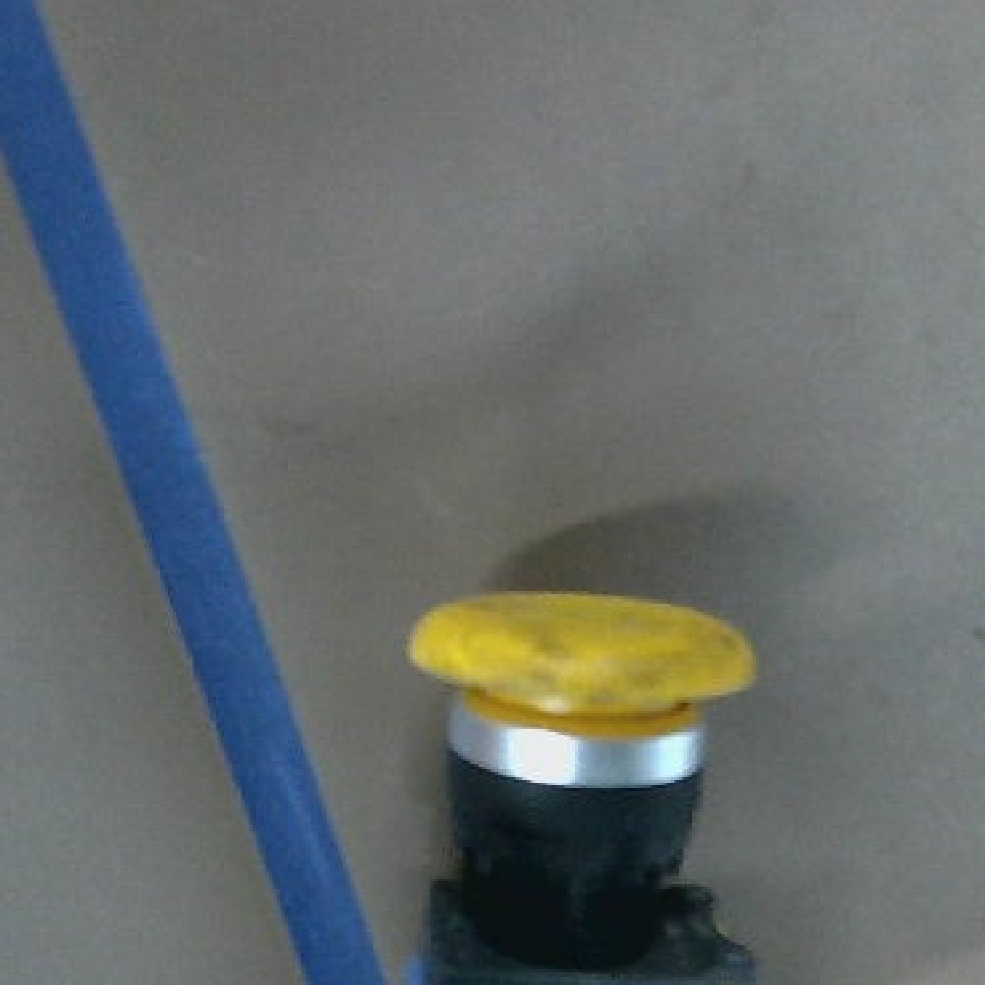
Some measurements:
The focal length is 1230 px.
<question>how long is the yellow-capped button at 549,653 actually, not in the image
Use a full sentence.</question>
<answer>In real life, the yellow-capped button at 549,653 is about 0.040 m long.</answer>
<question>Work out how far the yellow-capped button at 549,653 is from the camera's viewpoint. Use a full sentence.</question>
<answer>The picture puts the yellow-capped button at 549,653 at a depth of 0.135 m.</answer>
